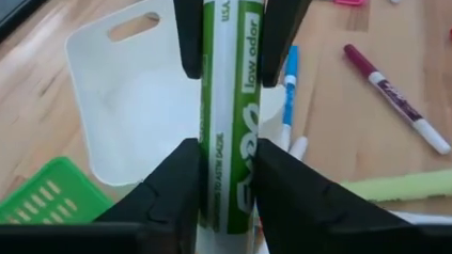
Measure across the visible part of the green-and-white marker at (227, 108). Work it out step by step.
Physical size ~ 1.6 cm
Edge pixels: (199, 108), (258, 110)
Apparent size = sqrt((258 - 199)**2 + (110 - 108)**2) = 59 px
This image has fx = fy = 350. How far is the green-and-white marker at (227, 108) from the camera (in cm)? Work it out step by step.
Distance from the camera = focal length * physical size / apparent size = 350 * 1.6 / 59 = 9.5 cm
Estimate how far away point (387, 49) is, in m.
0.35
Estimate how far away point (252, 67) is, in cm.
9.3
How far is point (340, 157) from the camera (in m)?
0.28
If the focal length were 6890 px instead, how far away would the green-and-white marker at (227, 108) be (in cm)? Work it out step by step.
Distance from the camera = focal length * physical size / apparent size = 6890 * 1.6 / 59 = 186.8 cm
